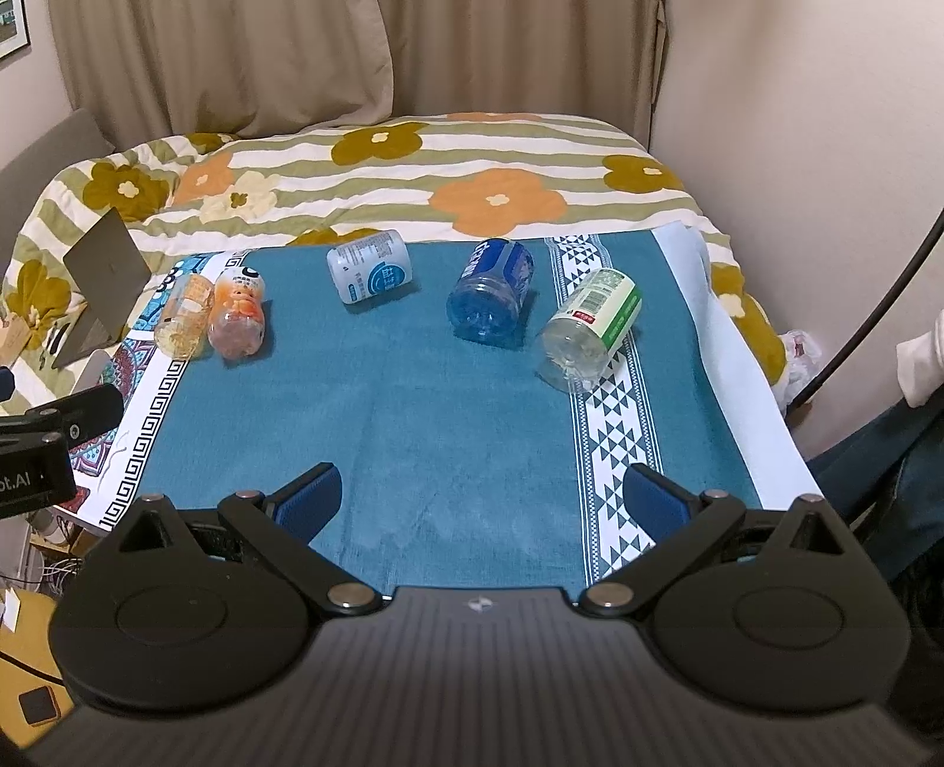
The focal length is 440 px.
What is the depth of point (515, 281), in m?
0.391
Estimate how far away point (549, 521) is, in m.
0.305
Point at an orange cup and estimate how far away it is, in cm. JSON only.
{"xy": [238, 316], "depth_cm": 37.3}
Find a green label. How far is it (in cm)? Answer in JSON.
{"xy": [590, 328], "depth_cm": 34.2}
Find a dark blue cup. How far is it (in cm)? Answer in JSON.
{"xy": [491, 289], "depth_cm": 37.2}
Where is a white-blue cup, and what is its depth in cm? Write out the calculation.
Pixel: (369, 267)
Endpoints: (332, 280), (408, 254)
Apparent span = sqrt((408 - 332)^2 + (280 - 254)^2) = 80 px
True span: about 8.0 cm
Distance from the camera = focal length * true span / apparent span = 440 * 8.0 / 80 = 44.0 cm
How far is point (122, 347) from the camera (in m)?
0.412
